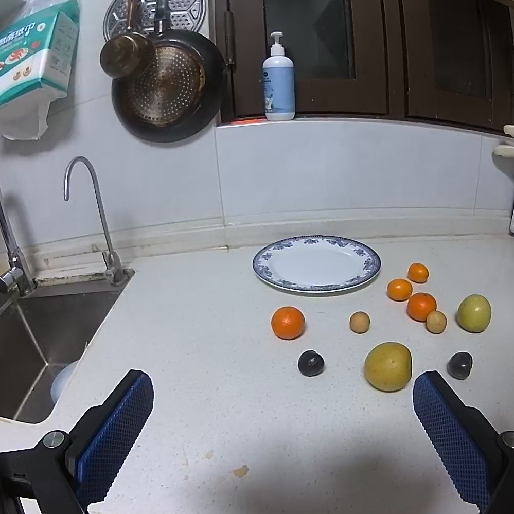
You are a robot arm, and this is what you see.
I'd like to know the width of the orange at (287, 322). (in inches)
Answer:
It's about 1.6 inches across.
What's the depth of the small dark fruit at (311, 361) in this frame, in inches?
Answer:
The camera is 12.5 inches from the small dark fruit at (311, 361).
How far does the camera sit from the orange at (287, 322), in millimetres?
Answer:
It's 368 millimetres away.
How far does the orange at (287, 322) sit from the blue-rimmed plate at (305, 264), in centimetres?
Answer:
~20.2 centimetres
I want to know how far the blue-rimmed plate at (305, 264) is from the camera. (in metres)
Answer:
0.551 metres from the camera.
